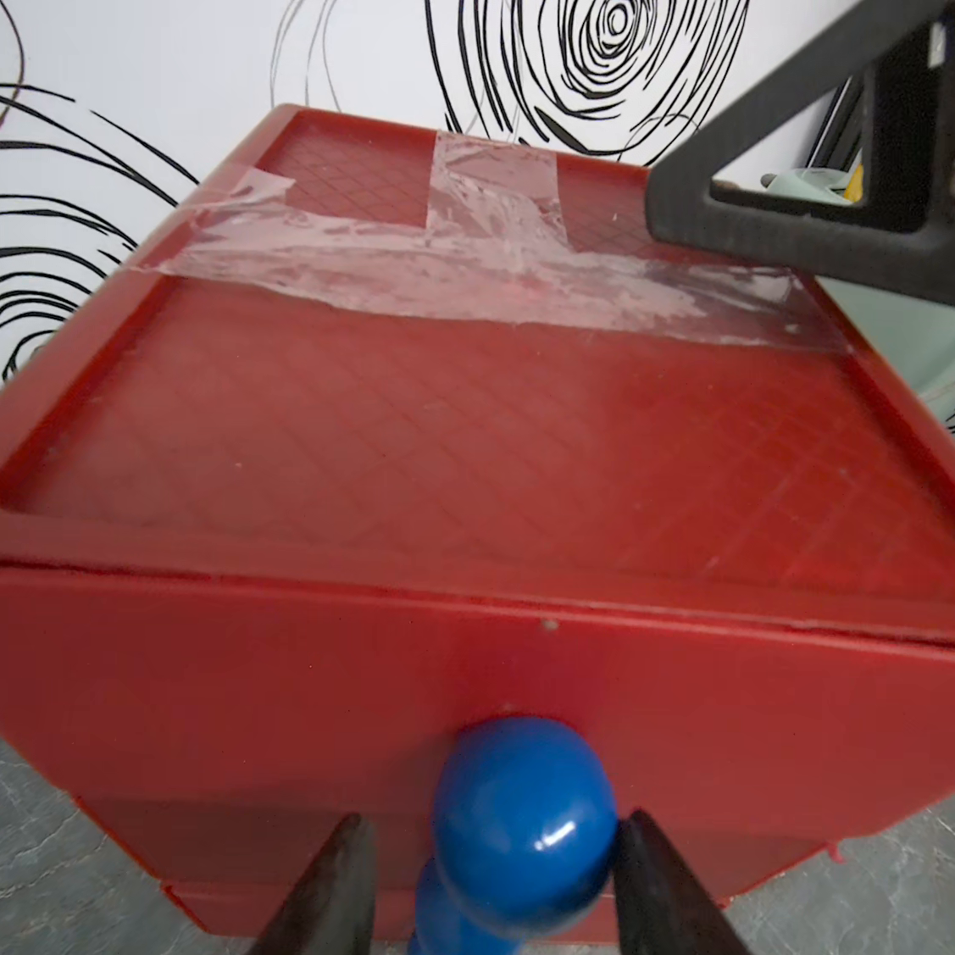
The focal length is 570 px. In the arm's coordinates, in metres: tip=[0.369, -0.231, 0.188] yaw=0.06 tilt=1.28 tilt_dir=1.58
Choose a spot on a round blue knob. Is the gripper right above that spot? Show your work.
Round blue knob: pixel (522, 820)
Spot straight below the gripper: (492, 835)
Error right in the image ≈ 0.001 m
Error up in the image ≈ -0.003 m
Image right, in the arm's axes = (cos(yaw), sin(yaw)) = (cos(0.06), sin(0.06)) = (0.998, 0.060)
Image up, in the arm's axes = (-sin(yaw), cos(yaw)) = (-0.060, 0.998)
Move = error right * image right + error up * image up = 0.001 * (0.998, 0.060) + (-0.003) * (-0.060, 0.998) = (0.001, -0.003) m
New position = tip + move = (0.369, -0.231) + (0.001, -0.003) = (0.370, -0.234) m
Length of the move = sqrt(0.001^2 + (-0.003)^2) = 0.003 m
Lined up (within 0.02 m)? 0.003 < 0.02, so yes
